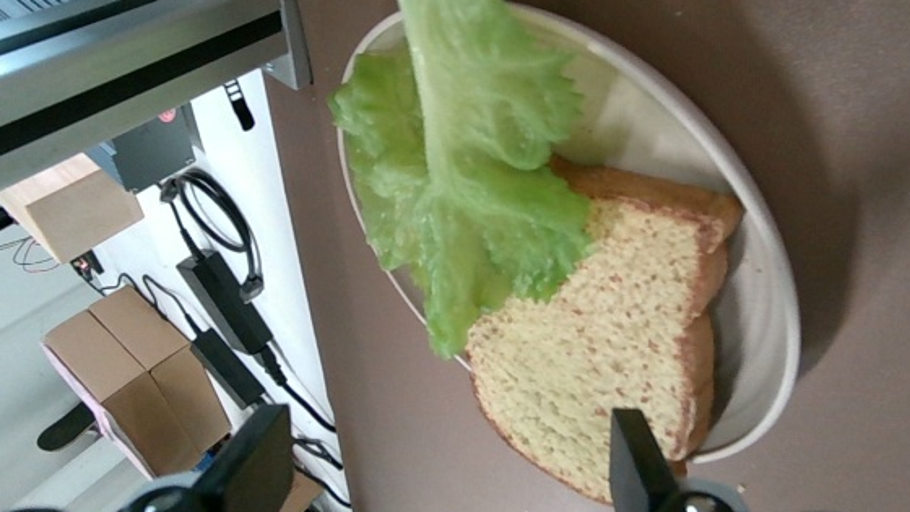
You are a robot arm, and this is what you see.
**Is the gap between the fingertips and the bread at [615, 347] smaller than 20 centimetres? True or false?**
True.

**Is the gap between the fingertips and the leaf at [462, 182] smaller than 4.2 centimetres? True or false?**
False.

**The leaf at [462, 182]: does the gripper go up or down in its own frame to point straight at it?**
Up.

